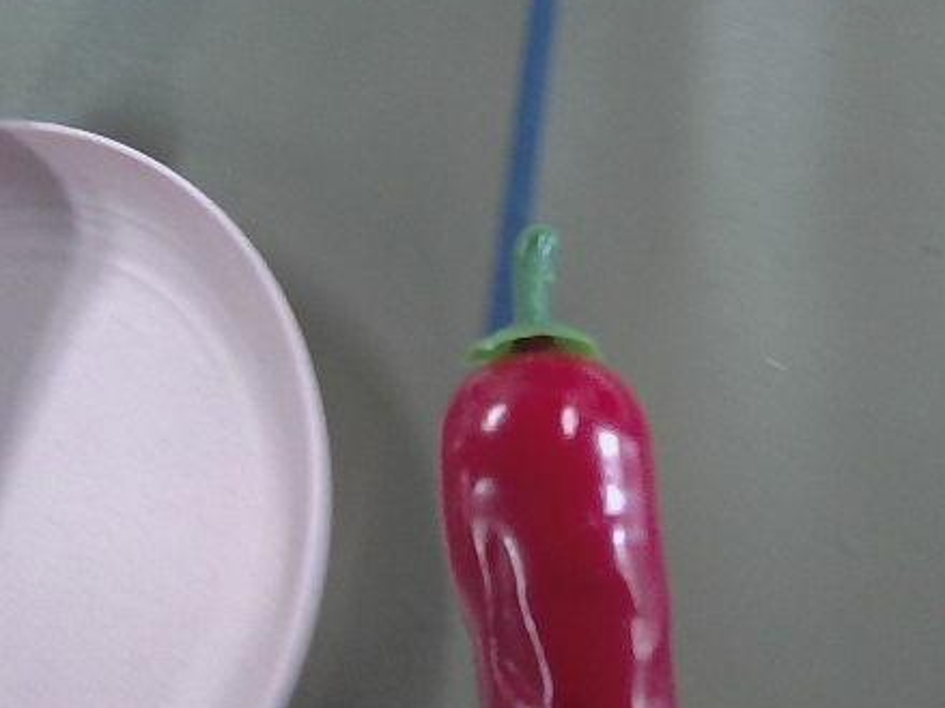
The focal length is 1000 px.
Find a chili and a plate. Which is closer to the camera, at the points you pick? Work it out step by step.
Chili: at (560, 620), depth: about 13.6 cm
Plate: at (87, 493), depth: about 29.1 cm
Compare the depths: 13.6 < 29.1
Closer to the camera: chili
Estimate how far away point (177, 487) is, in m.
0.286
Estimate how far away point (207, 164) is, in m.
0.329
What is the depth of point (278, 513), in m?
0.272
